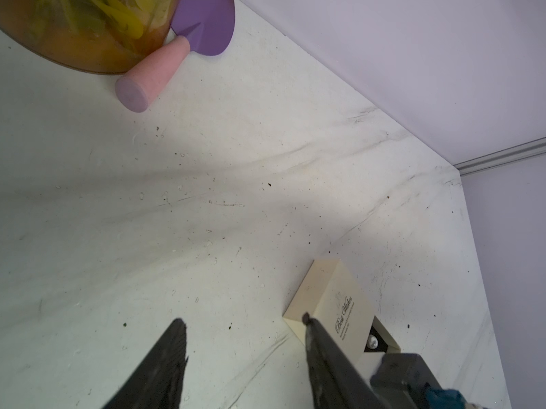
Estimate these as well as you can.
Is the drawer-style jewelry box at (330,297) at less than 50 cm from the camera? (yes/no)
Yes.
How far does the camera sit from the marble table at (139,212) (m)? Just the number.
0.176
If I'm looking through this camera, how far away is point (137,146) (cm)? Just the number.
18.6
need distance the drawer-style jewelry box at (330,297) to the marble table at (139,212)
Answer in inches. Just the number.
7.6
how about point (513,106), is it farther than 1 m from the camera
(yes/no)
No.
